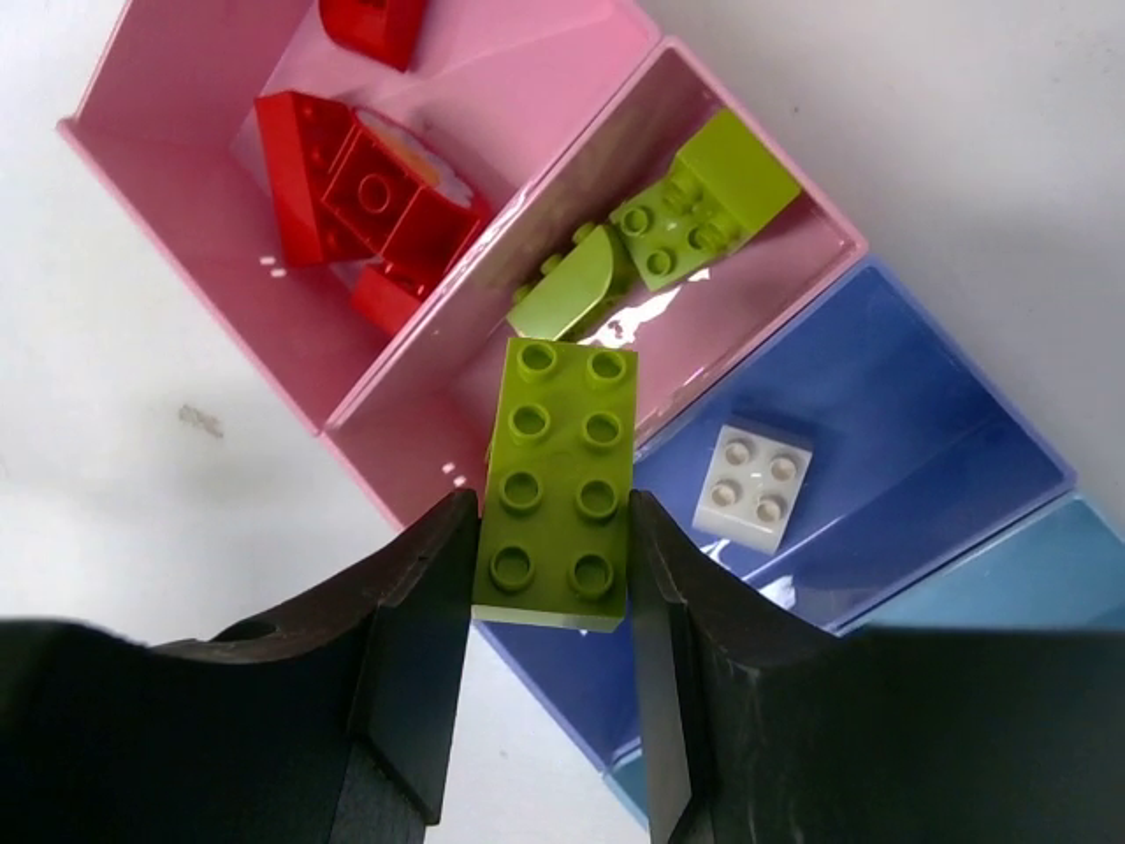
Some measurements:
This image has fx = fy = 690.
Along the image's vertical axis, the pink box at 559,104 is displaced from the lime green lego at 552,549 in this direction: up.
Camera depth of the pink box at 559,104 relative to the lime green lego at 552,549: farther.
